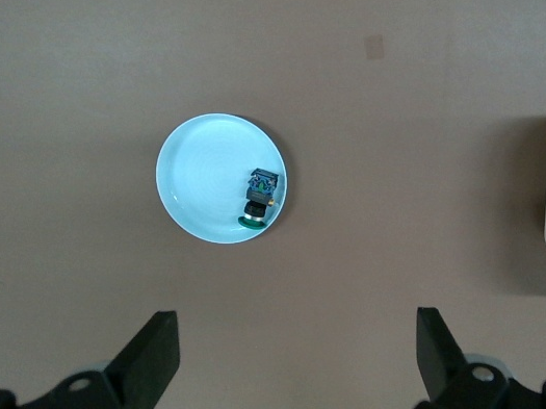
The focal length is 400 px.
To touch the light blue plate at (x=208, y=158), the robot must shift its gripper 16 centimeters left, 3 centimeters up and 41 centimeters forward.
